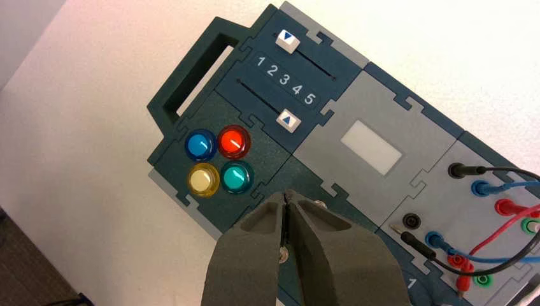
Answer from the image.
The teal button sits 25.1 centimeters from the camera.
The teal button is approximately 3.0 centimeters in width.
